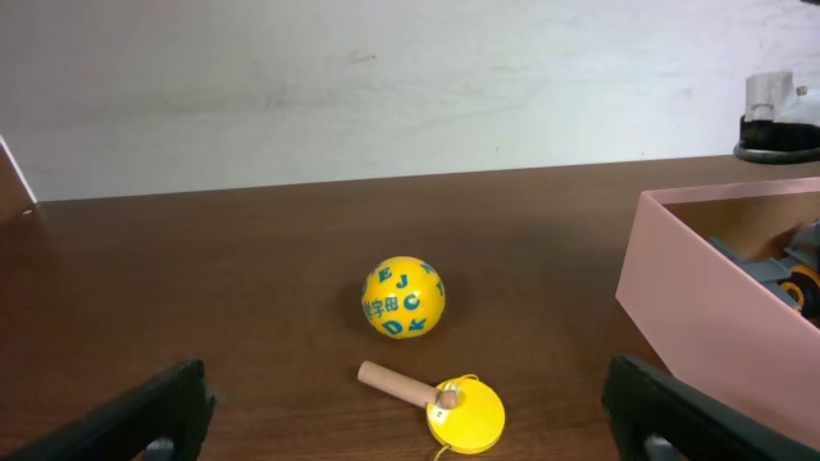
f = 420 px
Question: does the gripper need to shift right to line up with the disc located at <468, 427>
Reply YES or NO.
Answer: YES.

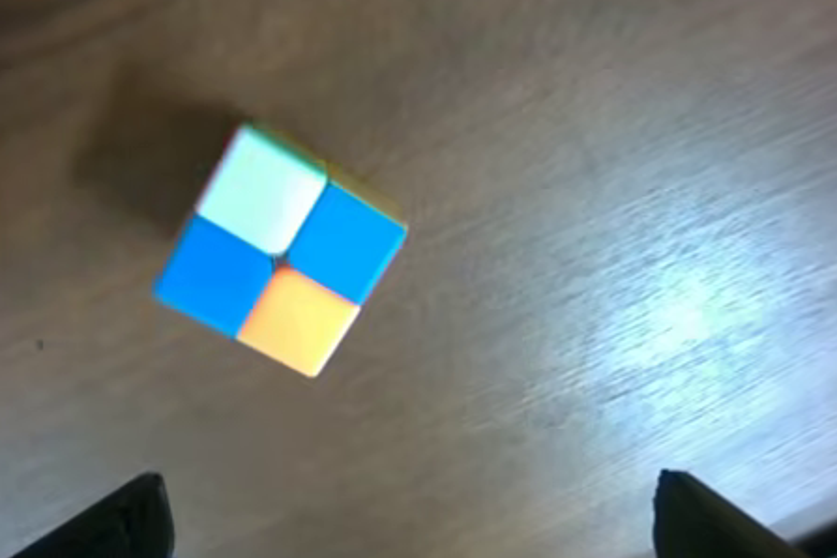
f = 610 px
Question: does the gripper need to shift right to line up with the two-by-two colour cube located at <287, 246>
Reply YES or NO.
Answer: NO.

